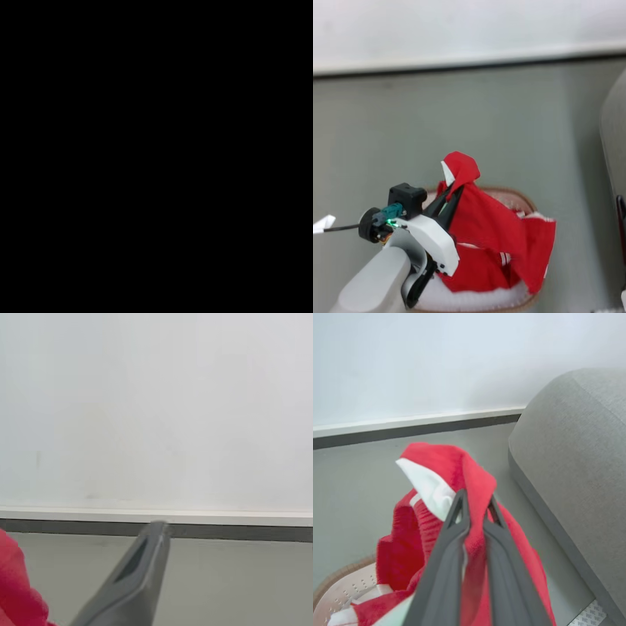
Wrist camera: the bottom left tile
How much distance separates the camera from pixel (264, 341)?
53.8 centimetres
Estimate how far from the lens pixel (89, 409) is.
70.2 centimetres
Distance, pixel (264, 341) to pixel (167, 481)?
31.6 centimetres
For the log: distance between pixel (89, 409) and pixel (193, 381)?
20.0 centimetres
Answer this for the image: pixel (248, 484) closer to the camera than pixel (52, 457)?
Yep
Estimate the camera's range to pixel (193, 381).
61.0 centimetres
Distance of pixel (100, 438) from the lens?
72.6 centimetres
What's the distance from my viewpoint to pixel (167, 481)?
72.8 centimetres
